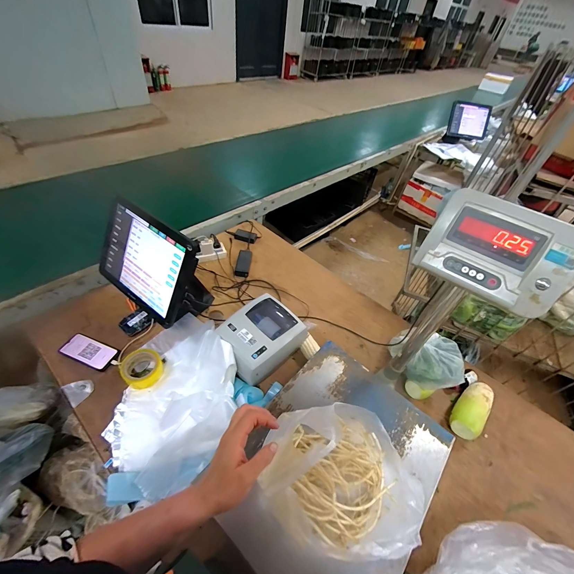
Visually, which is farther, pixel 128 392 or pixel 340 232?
pixel 340 232

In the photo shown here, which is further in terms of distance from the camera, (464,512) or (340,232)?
(340,232)

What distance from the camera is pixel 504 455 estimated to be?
2.538ft

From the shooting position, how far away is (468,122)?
2.234 meters

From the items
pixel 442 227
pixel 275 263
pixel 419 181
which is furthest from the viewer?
pixel 419 181

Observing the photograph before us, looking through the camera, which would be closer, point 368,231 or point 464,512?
point 464,512

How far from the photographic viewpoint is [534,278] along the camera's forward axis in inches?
17.52

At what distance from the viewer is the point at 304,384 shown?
2.399ft

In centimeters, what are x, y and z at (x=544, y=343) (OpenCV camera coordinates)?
(106.0, 23.2, 113.5)

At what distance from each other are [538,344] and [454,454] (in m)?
0.719

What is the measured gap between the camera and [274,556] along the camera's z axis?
0.500m

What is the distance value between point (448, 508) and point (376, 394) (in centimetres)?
30.7

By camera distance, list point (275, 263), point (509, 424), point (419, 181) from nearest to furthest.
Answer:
1. point (509, 424)
2. point (275, 263)
3. point (419, 181)

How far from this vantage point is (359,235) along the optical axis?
2624 mm

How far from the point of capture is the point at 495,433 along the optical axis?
79.9cm

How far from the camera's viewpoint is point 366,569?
496 millimetres

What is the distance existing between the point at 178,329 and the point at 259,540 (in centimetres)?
61.4

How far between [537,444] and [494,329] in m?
0.432

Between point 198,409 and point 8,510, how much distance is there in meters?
0.717

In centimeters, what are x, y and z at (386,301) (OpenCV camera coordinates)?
(76.2, 11.4, 211.4)

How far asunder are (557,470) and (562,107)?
0.977m

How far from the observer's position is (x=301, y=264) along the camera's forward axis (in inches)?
47.86

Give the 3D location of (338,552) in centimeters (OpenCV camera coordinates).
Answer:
(8.1, 41.9, 43.6)
